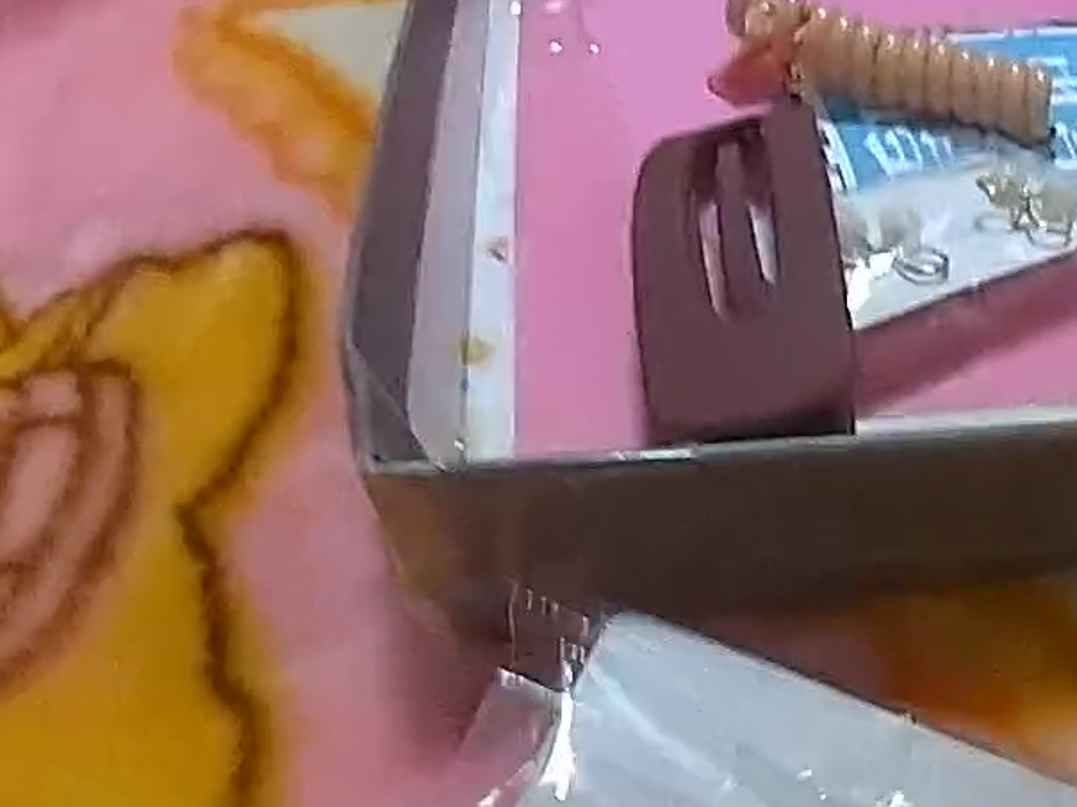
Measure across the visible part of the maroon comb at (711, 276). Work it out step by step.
Real size ≈ 3.3 cm
Edge pixels: (631, 284), (841, 264)
Apparent size = √((841 - 631)² + (284 - 264)²) = 211 px
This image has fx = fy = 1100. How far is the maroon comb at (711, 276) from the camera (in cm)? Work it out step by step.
Distance = focal length × real size / apparent size = 1100 × 3.3 / 211 = 17.2 cm
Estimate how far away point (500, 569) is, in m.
0.14
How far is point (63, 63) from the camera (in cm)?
27.9
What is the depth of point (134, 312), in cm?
21.1
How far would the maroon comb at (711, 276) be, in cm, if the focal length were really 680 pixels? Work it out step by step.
Distance = focal length × real size / apparent size = 680 × 3.3 / 211 = 10.6 cm
